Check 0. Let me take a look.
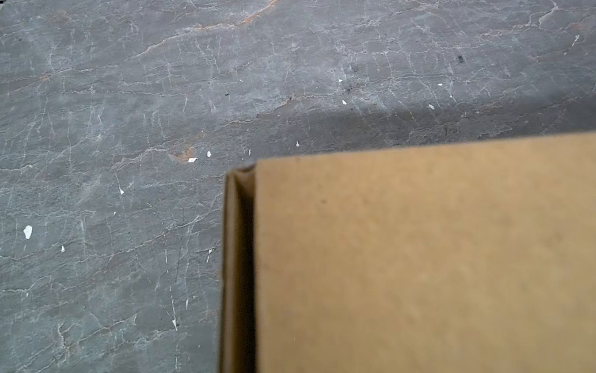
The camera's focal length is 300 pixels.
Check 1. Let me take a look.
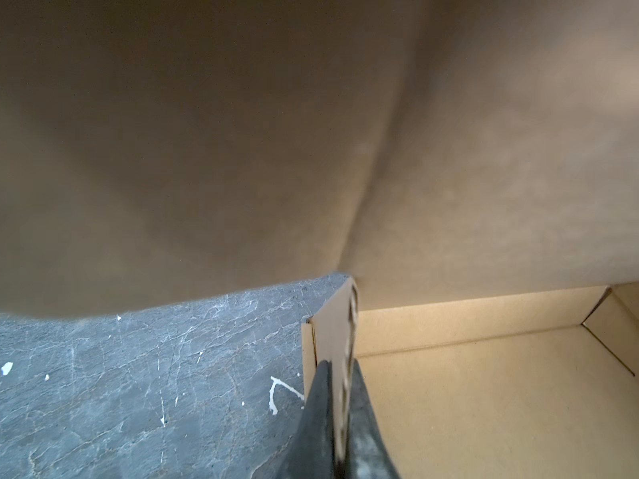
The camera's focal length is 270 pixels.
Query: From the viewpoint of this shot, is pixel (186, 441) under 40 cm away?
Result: Yes
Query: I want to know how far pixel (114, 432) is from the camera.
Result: 19.9 cm
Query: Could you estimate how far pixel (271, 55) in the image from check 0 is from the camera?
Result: 28.5 cm
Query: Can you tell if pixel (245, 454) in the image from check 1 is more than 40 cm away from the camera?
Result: No
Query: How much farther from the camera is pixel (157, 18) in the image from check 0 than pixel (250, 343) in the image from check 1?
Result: 6.3 cm
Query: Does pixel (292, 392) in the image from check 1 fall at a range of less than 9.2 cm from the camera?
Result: No
